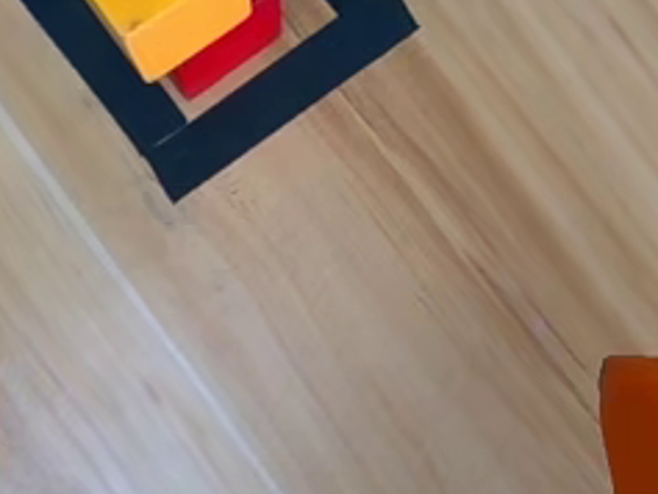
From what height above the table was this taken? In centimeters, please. approx. 35.8 cm
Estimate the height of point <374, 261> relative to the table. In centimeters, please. approx. 0.0 cm
